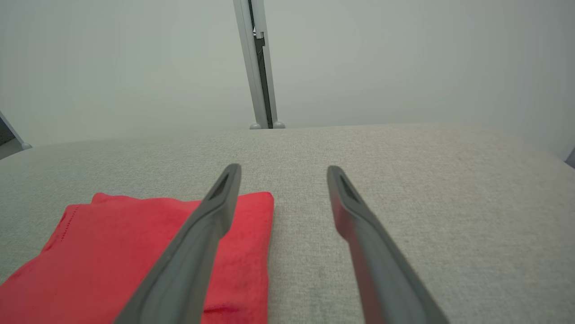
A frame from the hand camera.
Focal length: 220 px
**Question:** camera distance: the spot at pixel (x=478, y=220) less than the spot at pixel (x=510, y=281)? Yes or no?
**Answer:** no

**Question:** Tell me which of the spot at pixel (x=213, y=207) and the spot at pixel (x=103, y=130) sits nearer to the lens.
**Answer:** Looks like the spot at pixel (x=213, y=207).

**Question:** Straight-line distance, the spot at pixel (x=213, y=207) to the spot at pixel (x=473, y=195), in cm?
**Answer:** About 26.2 cm, straight-line.

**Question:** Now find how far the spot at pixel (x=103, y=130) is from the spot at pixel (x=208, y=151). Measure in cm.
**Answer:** Around 71.2 cm, point to point.

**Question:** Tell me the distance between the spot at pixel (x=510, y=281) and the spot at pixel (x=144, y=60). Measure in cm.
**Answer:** approx 85.2 cm

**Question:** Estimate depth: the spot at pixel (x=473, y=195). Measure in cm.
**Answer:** About 22.1 cm.

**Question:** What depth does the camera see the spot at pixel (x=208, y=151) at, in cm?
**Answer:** Maybe 34.6 cm.

